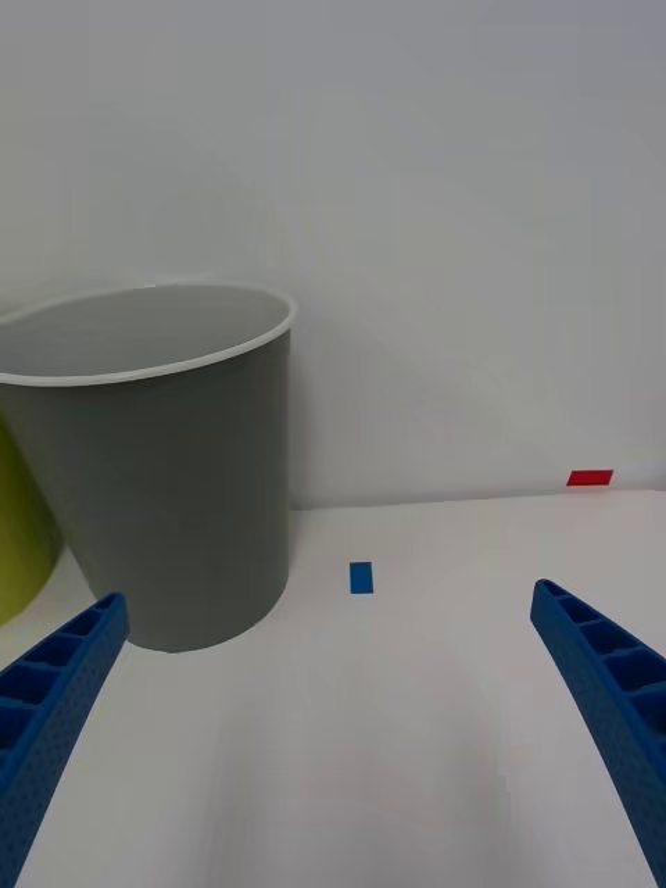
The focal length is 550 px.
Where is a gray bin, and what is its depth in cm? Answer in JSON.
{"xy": [174, 514], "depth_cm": 33.4}
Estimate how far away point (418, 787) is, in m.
0.311
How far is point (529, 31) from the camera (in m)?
0.363
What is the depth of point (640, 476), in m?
0.555
